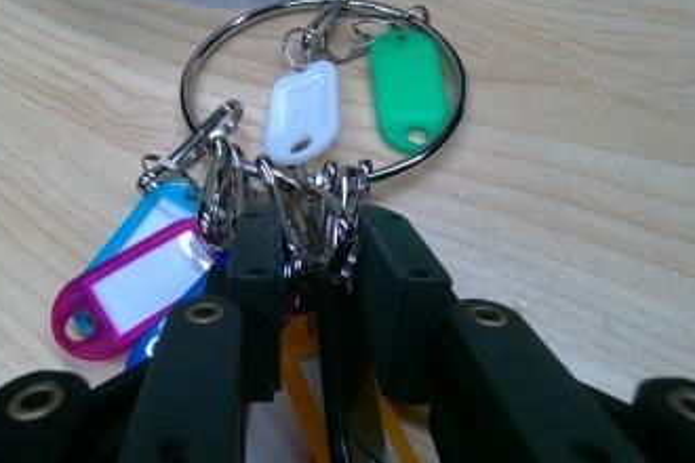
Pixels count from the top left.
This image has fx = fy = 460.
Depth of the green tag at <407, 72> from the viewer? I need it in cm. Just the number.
14.4
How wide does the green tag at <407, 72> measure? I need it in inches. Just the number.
0.8
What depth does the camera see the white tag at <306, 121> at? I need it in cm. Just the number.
13.5
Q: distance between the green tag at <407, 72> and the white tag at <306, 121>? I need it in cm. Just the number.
3.8
